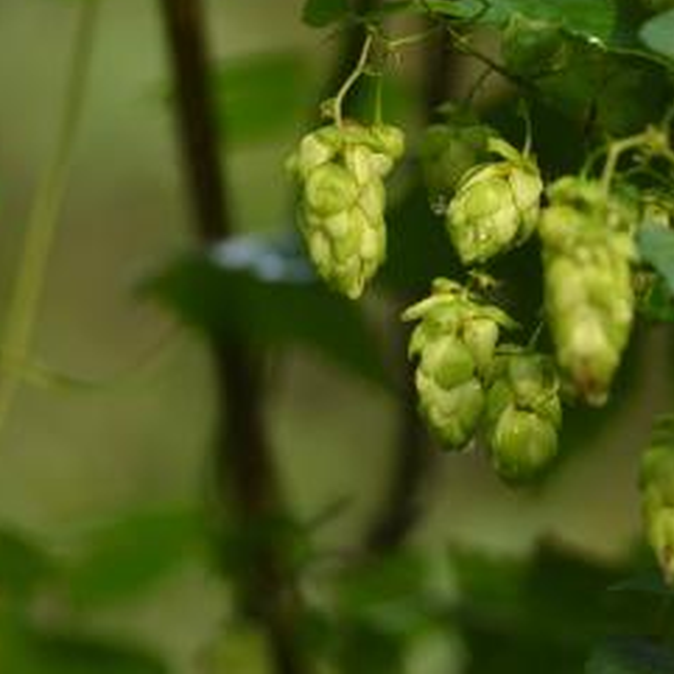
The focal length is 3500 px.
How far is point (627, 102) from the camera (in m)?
0.672
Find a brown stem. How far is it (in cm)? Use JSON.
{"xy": [406, 415], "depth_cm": 105.4}
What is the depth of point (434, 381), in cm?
63.1
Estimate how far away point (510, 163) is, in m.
0.632
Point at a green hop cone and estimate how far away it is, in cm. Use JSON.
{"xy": [588, 281], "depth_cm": 58.6}
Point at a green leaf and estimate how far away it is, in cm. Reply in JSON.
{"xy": [269, 303], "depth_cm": 96.1}
